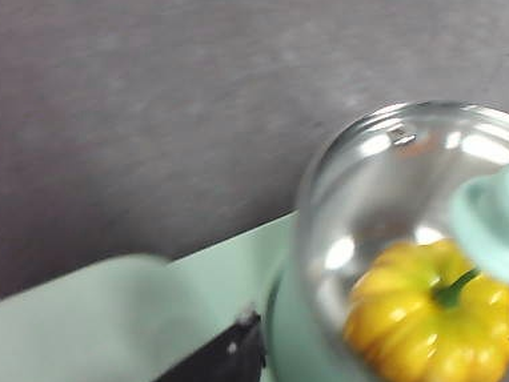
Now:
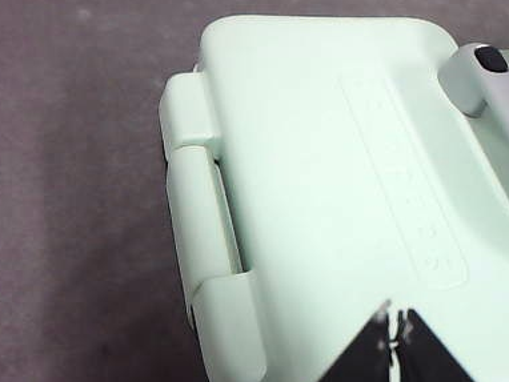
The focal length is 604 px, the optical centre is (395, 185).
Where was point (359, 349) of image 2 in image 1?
on the gripper
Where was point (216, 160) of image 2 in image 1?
out of view
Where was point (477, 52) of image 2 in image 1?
out of view
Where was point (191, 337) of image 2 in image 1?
out of view
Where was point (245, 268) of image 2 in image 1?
out of view
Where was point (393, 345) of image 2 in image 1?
on the gripper
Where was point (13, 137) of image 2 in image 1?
out of view
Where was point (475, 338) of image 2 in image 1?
out of view
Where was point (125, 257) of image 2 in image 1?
out of view
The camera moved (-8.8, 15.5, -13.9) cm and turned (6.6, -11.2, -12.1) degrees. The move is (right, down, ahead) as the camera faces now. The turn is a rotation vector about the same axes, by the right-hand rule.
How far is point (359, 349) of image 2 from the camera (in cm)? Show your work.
Same point in image 1: it moves with the camera, so can't triangulate
Depth ~ 10.1 cm
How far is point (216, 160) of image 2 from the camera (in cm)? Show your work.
Same point in image 1: out of view, so can't triangulate
Depth ~ 31.3 cm
